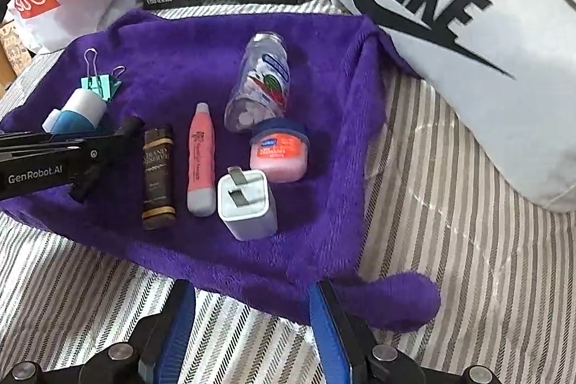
- which way should the purple towel at [181, 63] move sideways to be horizontally centered in the image? one word please.
= right
- Is the white charger slimmer than 6.2 cm? (Y/N)
= Y
- If the white charger were pushed to the purple towel at [181, 63], would it move closer to the viewer or farther from the viewer?
= farther
